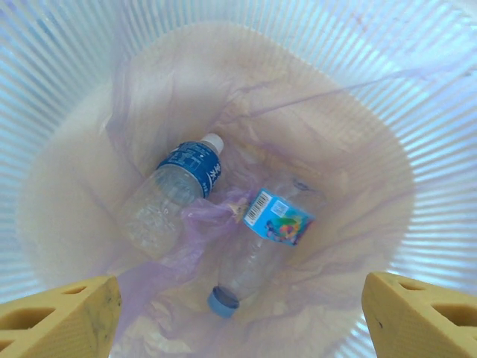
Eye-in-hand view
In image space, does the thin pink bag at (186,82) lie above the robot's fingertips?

yes

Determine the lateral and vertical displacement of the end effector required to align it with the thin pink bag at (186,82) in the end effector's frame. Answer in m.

0.048 m left; 0.038 m up

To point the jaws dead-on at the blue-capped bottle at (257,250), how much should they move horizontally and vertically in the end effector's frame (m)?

0.018 m right; 0.111 m down

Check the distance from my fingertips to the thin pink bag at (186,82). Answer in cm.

approximately 21.2 cm

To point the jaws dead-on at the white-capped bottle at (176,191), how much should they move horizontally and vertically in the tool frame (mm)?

64 mm left; 68 mm down

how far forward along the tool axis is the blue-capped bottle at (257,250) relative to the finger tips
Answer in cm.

approximately 15.6 cm

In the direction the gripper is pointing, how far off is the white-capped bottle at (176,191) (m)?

approximately 0.196 m

